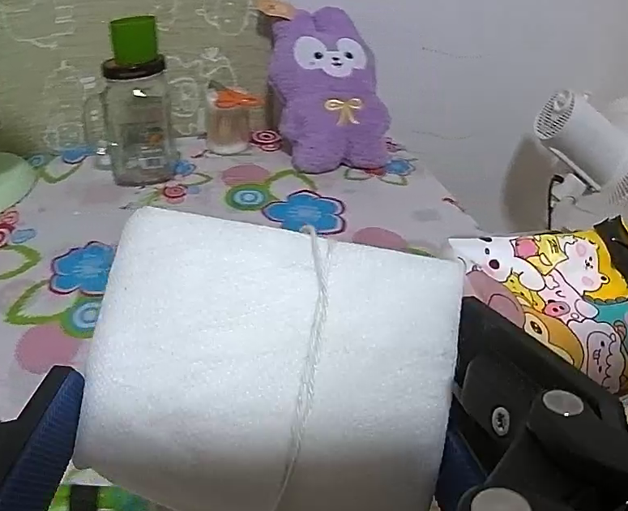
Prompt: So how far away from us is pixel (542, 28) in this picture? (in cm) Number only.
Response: 72.0

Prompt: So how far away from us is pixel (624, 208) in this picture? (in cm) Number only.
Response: 65.1

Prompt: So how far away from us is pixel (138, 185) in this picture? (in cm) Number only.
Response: 53.9

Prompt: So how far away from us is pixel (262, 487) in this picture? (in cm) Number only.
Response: 9.3

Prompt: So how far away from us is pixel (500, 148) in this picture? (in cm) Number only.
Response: 83.5

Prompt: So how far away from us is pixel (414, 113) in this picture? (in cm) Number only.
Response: 75.1

